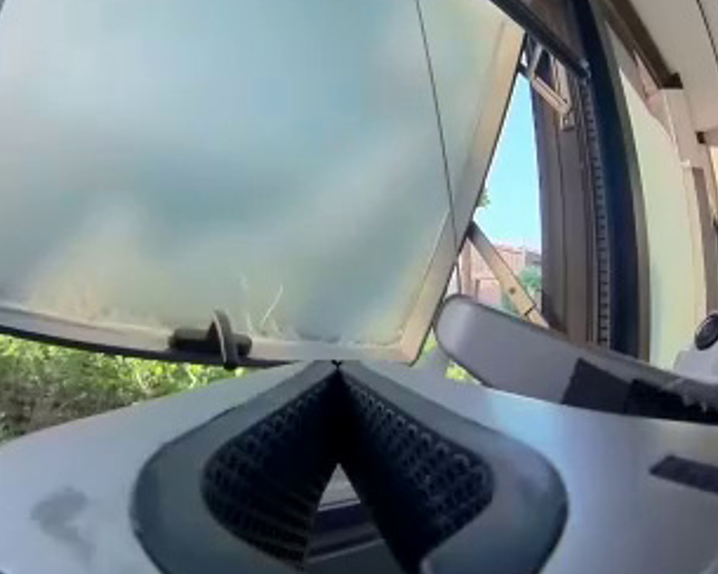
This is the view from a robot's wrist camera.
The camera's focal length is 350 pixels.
Between the surface at (293,269) and the surface at (377,330), the one lying at greater depth is the surface at (377,330).
Between the surface at (238,104) and the surface at (490,15), the nearer to the camera turns out to be the surface at (238,104).
The estimated depth of the surface at (377,288) from the camera is 659 mm.
The distance between the camera and the surface at (639,107) comes out to 968 mm.
From the look of it, the surface at (474,59) is 551 mm from the camera.
A straight line from the surface at (639,107) to the surface at (474,59) would be 899 mm long.
